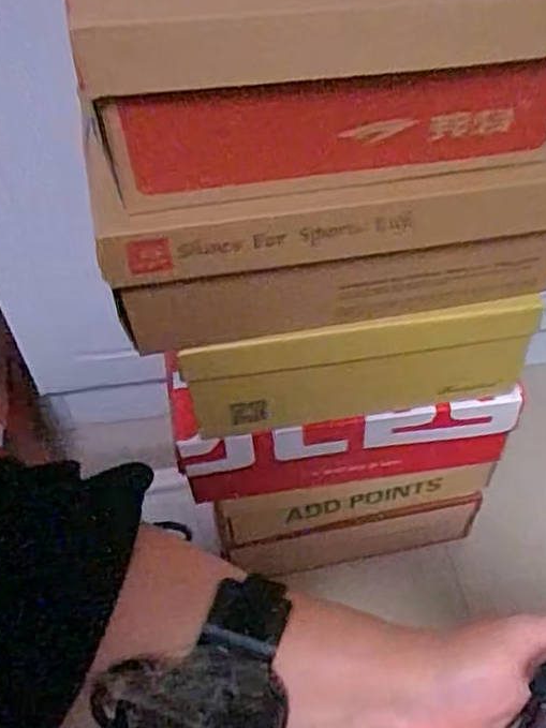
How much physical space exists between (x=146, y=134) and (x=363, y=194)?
0.466 ft

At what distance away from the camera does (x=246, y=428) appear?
0.666m

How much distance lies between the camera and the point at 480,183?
0.504 m

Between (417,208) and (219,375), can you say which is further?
(219,375)

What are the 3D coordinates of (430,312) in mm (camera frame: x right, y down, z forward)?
(128, -41, 591)

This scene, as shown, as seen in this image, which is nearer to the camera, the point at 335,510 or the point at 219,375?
the point at 219,375

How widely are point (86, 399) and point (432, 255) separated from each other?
0.624 meters

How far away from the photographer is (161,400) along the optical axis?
1.051 meters

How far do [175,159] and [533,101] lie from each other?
0.230m

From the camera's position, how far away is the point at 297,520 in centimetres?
83.8

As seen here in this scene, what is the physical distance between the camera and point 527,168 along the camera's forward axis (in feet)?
1.650

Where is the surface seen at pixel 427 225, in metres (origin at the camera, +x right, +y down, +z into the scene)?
(0.108, -0.095, 0.512)

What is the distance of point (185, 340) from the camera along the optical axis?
569 millimetres

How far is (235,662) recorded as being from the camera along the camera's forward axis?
0.334 m

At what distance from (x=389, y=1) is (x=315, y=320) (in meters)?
0.234

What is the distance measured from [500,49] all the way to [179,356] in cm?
30.8

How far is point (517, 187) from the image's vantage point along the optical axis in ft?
1.659

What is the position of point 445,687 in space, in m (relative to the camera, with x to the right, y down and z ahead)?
(0.081, 0.151, 0.333)

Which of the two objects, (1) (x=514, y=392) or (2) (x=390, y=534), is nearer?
(1) (x=514, y=392)

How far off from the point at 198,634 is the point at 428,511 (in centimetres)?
58.5

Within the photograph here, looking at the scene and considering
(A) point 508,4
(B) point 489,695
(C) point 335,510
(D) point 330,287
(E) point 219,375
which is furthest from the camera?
(C) point 335,510

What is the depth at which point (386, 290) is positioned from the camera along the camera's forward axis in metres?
0.565

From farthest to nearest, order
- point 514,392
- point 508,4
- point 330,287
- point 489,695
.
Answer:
point 514,392
point 330,287
point 508,4
point 489,695
